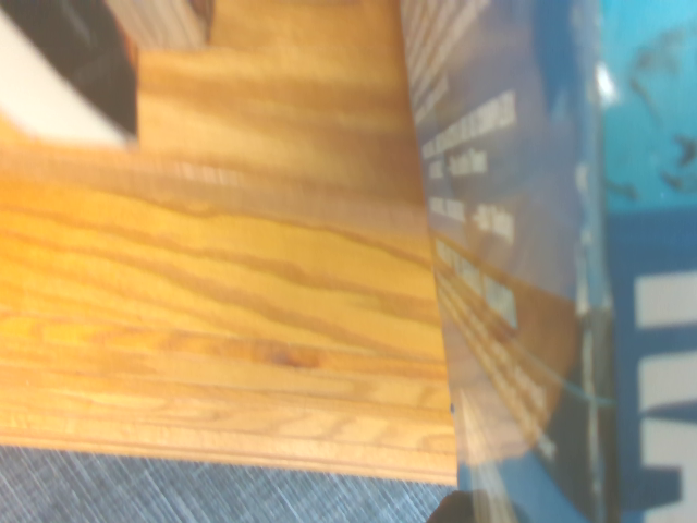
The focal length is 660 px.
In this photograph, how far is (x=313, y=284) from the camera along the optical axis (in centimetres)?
49.2

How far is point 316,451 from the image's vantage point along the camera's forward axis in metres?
0.851

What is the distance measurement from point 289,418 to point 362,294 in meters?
0.407

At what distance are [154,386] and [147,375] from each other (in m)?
0.016

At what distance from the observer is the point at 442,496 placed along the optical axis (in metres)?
0.969

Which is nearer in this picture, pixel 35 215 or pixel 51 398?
pixel 35 215

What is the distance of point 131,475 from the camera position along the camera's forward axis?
896 millimetres

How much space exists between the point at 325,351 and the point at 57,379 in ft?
1.557

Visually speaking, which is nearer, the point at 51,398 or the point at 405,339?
the point at 405,339

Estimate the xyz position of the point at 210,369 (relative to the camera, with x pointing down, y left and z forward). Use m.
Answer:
(0.147, 0.177, 0.841)

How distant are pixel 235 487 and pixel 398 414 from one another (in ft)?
0.823

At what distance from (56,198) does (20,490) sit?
0.571 m

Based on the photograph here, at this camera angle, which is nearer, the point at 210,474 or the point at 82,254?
the point at 82,254

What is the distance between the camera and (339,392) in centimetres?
86.2

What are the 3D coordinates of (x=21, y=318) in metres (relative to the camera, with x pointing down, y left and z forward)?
(0.044, 0.223, 0.452)

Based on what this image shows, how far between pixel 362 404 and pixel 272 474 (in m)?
0.177

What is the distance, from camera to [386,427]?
2.845ft

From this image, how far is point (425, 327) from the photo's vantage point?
1.635ft

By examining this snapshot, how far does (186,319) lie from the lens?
471 mm

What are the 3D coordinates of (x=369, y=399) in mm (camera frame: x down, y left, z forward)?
(190, -26, 867)

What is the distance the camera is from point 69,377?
0.811m
